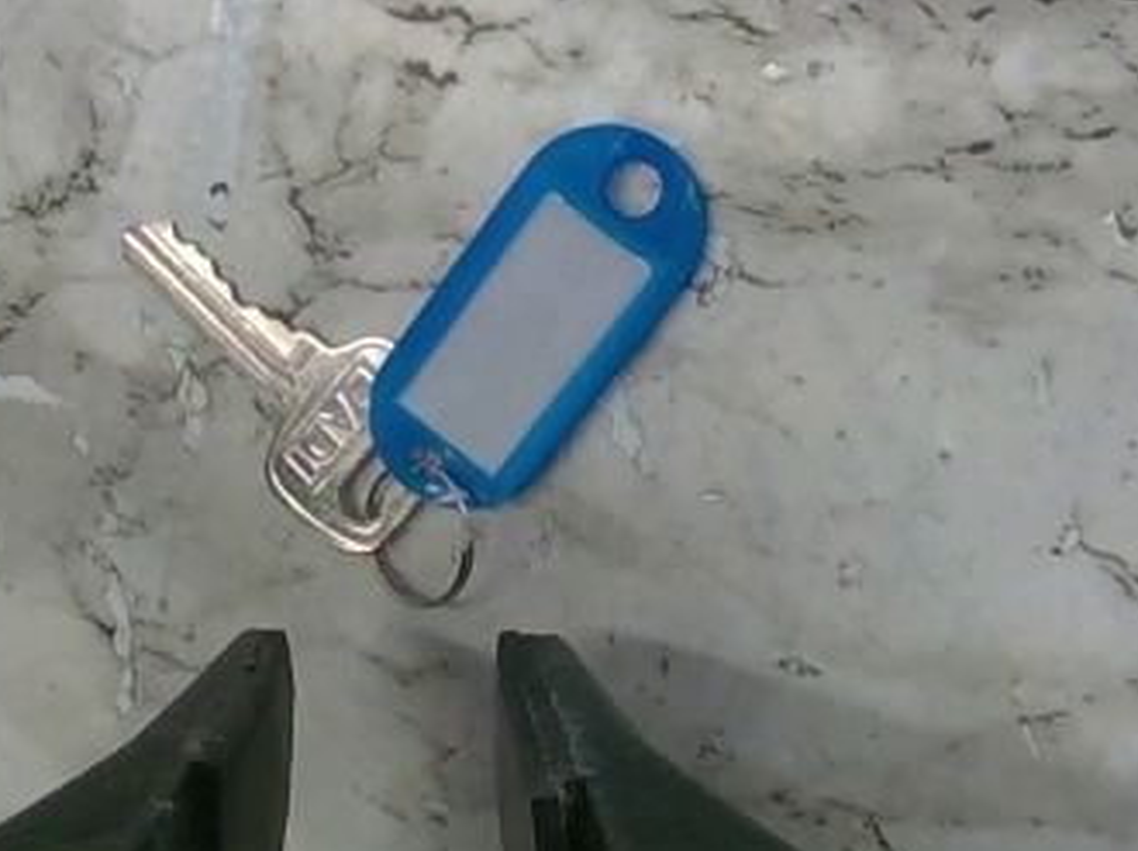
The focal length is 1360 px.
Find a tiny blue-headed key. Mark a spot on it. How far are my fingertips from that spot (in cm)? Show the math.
Where the fingertips would meet: at (392, 659), depth ≈ 14.9 cm
Tiny blue-headed key: at (591, 246), depth ≈ 15.1 cm
Forward = object depth - fingertip depth = 15.1 - 14.9 = 0.2 cm
Right of the fingertips ≈ 2.2 cm
Down from the fingertips ≈ -4.5 cm
Total distance = √(forward² + right² + down²) = √(0.2² + 2.2² + (-4.5)²) = 5.0 cm
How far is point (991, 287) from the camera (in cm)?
13.9
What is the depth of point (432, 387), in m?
0.158
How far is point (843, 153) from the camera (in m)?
0.142
